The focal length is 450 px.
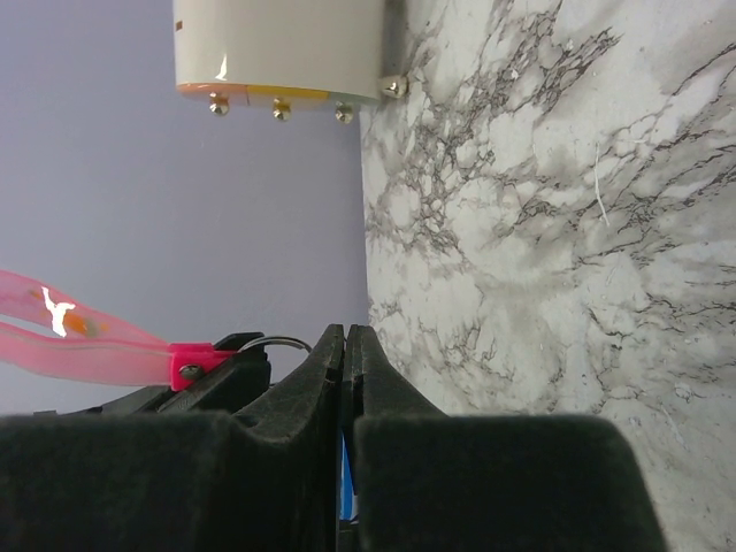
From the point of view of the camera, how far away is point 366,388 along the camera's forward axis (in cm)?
9.1

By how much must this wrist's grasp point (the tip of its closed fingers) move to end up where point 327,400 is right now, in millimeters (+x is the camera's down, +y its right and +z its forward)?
(5, -1, -63)

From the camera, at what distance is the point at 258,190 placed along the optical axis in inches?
29.39

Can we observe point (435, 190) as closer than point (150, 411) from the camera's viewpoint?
No

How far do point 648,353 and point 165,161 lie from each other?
715 millimetres

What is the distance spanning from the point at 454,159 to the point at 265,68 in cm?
20.6

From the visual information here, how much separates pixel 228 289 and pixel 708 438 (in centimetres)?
67.0

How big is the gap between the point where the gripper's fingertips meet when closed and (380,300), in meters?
0.519

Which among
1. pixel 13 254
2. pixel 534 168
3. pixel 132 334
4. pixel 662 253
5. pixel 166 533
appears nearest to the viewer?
pixel 166 533

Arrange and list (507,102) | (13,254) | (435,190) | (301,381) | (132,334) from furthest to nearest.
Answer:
(13,254) → (435,190) → (507,102) → (132,334) → (301,381)

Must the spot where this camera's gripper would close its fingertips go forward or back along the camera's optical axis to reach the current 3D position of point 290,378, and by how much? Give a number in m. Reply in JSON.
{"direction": "back", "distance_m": 0.051}

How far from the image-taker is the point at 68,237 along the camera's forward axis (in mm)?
683

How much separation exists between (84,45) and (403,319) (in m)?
0.641

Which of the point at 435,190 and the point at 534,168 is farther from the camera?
the point at 435,190

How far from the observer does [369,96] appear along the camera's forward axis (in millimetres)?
497

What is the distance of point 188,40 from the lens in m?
0.447

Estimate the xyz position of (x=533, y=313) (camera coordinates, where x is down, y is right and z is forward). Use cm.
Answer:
(2.3, 10.4, 29.0)

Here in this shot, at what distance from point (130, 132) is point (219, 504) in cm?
80.1

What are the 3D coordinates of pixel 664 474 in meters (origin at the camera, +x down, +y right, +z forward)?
(0.087, 0.130, 0.197)

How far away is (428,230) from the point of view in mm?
465

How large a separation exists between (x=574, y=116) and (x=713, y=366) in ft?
0.467

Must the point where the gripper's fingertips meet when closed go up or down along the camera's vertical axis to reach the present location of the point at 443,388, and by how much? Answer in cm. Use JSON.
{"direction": "down", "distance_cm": 9.0}

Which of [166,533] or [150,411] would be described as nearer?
[166,533]

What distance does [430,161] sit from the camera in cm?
45.0

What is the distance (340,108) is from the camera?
56.3 centimetres

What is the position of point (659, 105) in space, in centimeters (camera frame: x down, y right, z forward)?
(-7.4, 12.4, 19.2)

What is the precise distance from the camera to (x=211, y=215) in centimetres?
73.0
